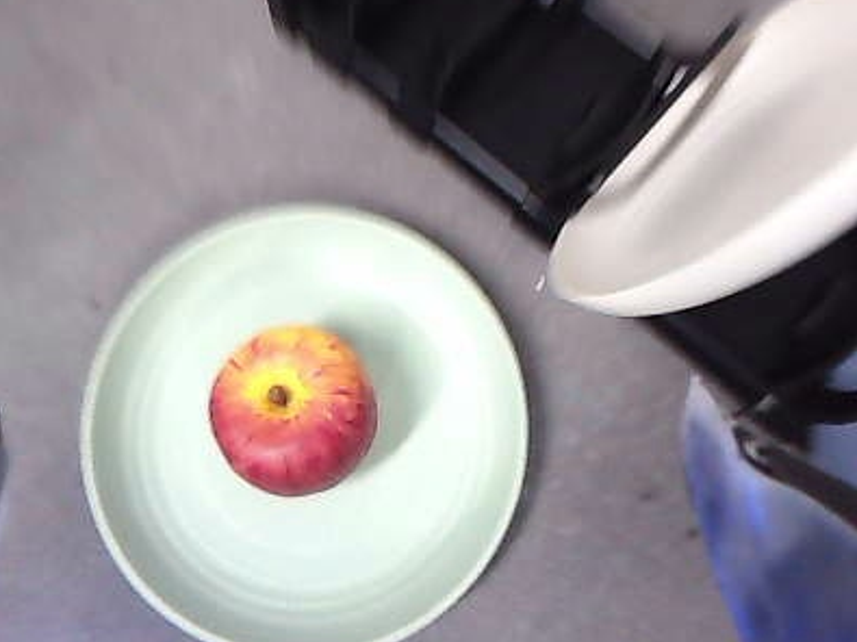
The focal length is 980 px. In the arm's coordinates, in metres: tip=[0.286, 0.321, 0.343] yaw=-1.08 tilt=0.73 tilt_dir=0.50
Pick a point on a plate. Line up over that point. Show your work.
Plate: pixel (406, 300)
Where the gripper would land: (354, 558)
Error right in the picture ≈ 0.024 m
Error up in the picture ≈ 0.117 m
Picture right, in the arm's axes = (cos(yaw), sin(yaw)) = (cos(-1.08), sin(-1.08)) = (0.471, -0.882)
Picture up, in the arm's axes = (-sin(yaw), cos(yaw)) = (0.882, 0.471)
Move = error right × picture right + error up × picture up = 0.024 × (0.471, -0.882) + 0.117 × (0.882, 0.471) = (0.114, 0.034) m
Goal = tip + move = (0.286, 0.321) + (0.114, 0.034) = (0.400, 0.355) m
Length of the move = √(0.114² + 0.034²) = 0.119 m
Lined up to begin with (within 0.02 m)? 0.119 ≥ 0.02, so no
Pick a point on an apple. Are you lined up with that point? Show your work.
Apple: pixel (289, 408)
Where the gripper would land: (354, 558)
Error right in the picture ≈ -0.027 m
Error up in the picture ≈ 0.054 m
Picture right, in the arm's axes = (cos(yaw), sin(yaw)) = (cos(-1.08), sin(-1.08)) = (0.471, -0.882)
Picture up, in the arm's axes = (-sin(yaw), cos(yaw)) = (0.882, 0.471)
Move = error right × picture right + error up × picture up = -0.027 × (0.471, -0.882) + 0.054 × (0.882, 0.471) = (0.035, 0.049) m
Goal = tip + move = (0.286, 0.321) + (0.035, 0.049) = (0.321, 0.370) m
Length of the move = √(0.035² + 0.049²) = 0.060 m
Lined up (within 0.02 m)? 0.060 ≥ 0.02, so no
